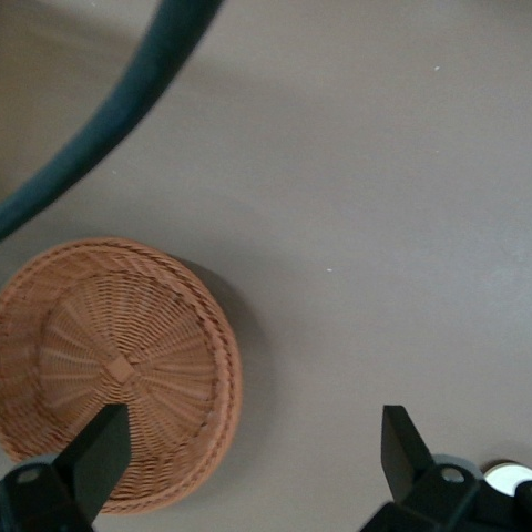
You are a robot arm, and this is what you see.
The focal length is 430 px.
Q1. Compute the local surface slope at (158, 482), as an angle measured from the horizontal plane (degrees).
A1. 60°.

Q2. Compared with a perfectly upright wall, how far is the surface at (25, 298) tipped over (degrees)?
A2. 32°.

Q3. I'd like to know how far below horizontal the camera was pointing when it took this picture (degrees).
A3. 79°.

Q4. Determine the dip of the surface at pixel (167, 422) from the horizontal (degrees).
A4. 1°.

